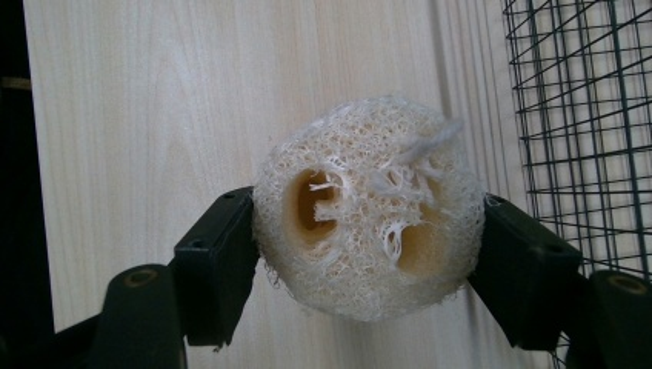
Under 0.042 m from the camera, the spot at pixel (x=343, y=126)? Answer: No.
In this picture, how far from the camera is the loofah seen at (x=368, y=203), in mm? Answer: 75 mm.
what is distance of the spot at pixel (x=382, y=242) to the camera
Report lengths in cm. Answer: 7.6 cm.
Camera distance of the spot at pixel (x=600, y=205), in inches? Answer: 6.6 in.
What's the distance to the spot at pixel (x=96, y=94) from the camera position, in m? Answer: 0.169 m.
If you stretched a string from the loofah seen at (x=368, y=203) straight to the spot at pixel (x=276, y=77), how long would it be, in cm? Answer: 11.7 cm.
